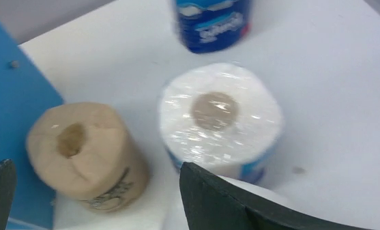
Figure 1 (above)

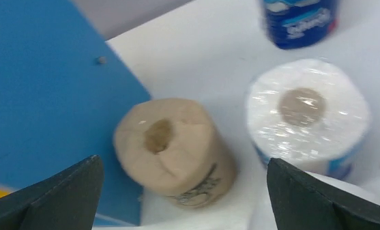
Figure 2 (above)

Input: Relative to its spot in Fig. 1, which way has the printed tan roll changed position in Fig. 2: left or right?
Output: right
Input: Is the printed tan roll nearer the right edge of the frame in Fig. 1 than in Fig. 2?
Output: no
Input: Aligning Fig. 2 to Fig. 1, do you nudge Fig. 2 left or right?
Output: left
